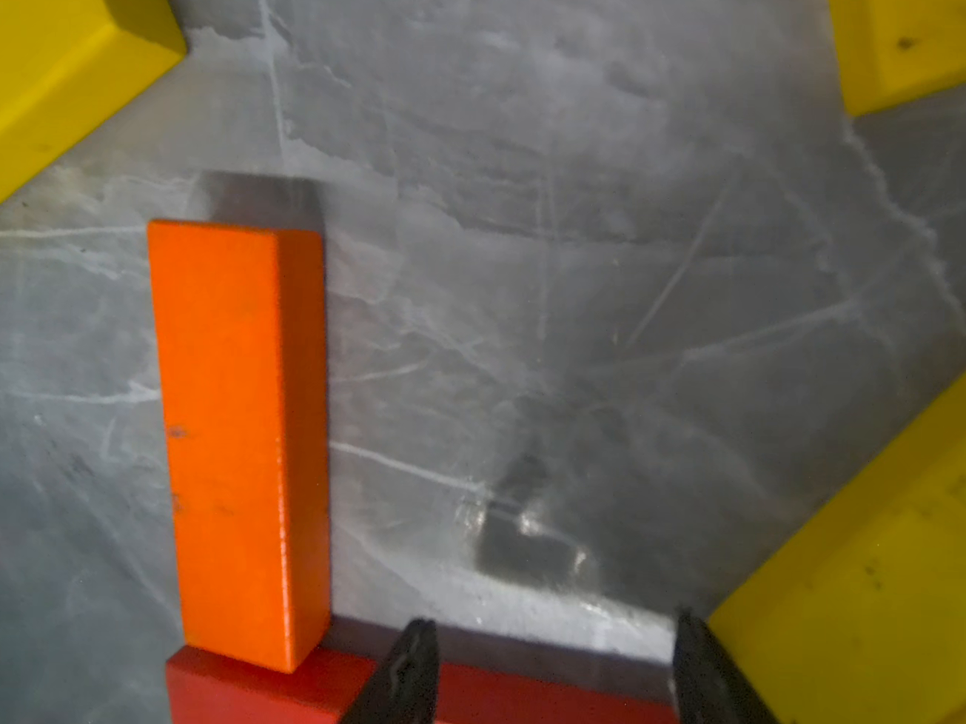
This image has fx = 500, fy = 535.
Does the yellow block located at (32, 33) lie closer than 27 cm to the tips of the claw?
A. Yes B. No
A
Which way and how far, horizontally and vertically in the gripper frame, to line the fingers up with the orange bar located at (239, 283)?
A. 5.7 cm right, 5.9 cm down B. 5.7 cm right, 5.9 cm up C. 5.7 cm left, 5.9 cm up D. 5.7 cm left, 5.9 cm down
C
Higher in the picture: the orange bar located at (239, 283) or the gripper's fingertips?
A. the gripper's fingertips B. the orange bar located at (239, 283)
B
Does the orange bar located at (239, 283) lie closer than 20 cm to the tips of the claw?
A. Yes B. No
A
